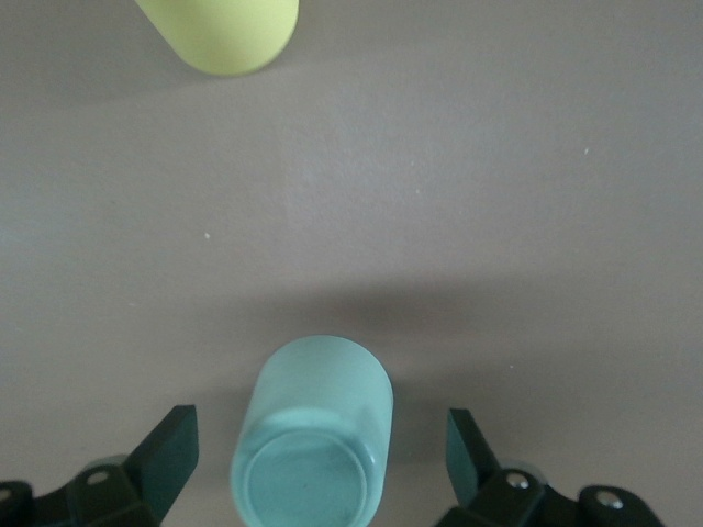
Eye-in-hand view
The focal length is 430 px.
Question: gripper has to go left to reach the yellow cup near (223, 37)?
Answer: Yes.

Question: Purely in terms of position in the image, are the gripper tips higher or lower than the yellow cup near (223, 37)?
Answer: Lower.

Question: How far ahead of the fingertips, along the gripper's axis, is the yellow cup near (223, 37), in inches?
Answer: 1.8 in.

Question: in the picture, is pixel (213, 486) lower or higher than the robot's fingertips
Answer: Lower.

